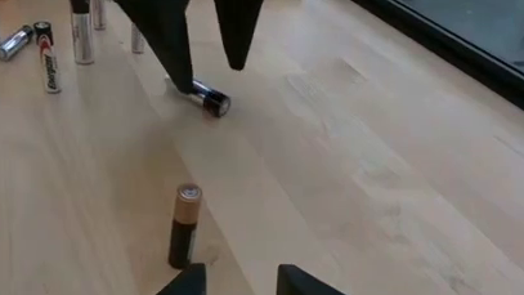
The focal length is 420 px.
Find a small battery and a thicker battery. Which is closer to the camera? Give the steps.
Small battery: pixel (17, 41), depth ≈ 30.3 cm
Thicker battery: pixel (43, 31), depth ≈ 24.7 cm
Comparison: 24.7 < 30.3
Closer: thicker battery
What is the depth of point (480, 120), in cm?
32.3
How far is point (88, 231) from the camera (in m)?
0.195
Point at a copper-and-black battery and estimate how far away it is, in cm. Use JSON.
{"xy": [189, 192], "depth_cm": 15.9}
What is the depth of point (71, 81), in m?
0.287
